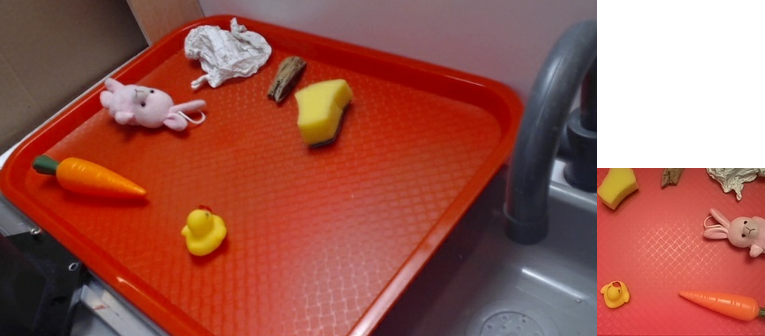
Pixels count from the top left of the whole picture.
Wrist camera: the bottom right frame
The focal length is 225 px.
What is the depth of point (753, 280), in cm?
29.2
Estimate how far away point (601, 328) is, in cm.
29.6
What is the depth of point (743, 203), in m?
0.301
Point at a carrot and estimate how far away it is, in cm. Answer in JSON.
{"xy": [728, 305], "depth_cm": 27.0}
